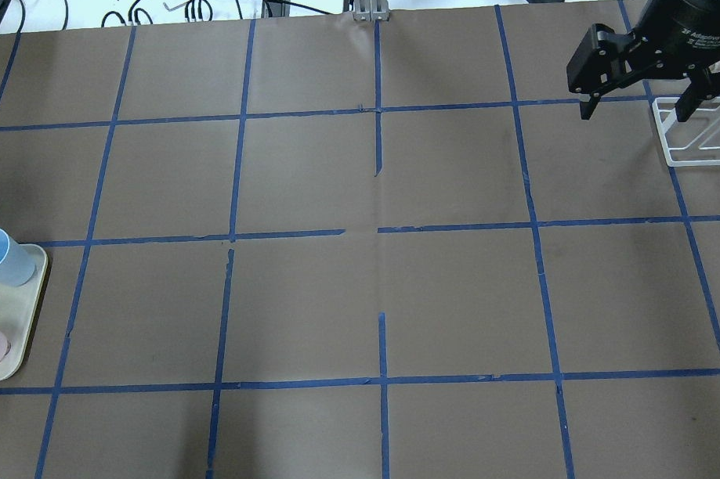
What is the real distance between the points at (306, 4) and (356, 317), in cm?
74.8
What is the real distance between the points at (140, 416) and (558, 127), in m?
0.81
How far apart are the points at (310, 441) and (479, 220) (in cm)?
42.2
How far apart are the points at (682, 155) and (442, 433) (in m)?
0.60
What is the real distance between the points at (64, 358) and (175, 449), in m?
0.23
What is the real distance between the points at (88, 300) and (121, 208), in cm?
16.5
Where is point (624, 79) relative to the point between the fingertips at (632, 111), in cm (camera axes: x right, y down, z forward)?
-3.9, -1.2, -6.7
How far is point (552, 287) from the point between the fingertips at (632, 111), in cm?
35.1
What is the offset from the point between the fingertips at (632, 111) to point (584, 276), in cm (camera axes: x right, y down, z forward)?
6.9, 18.3, 29.3
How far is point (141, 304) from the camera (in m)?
0.86
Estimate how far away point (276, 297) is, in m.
0.85
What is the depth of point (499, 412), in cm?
76.1
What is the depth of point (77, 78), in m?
1.05
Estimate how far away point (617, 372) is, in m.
0.77
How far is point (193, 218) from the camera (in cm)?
91.1
